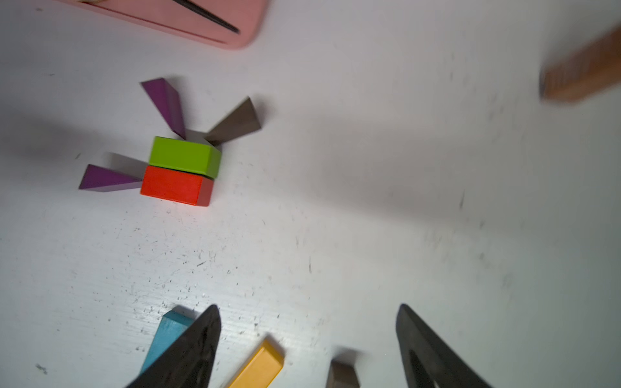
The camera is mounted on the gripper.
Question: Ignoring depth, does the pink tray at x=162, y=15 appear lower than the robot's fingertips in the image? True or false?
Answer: False.

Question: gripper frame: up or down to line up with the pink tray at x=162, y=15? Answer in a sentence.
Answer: In the end effector's frame, pointing straight at the pink tray at x=162, y=15 requires the gripper to move up.

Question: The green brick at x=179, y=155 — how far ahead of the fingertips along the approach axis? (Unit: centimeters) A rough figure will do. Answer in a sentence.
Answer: The forward distance from the fingertips along the tool axis to the green brick at x=179, y=155 is 15 cm.

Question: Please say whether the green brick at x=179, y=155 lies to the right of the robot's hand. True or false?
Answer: False

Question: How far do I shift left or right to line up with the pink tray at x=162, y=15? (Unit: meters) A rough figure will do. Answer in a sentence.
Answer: The lateral shift required before the jaws line up with the pink tray at x=162, y=15 is 0.19 m left.

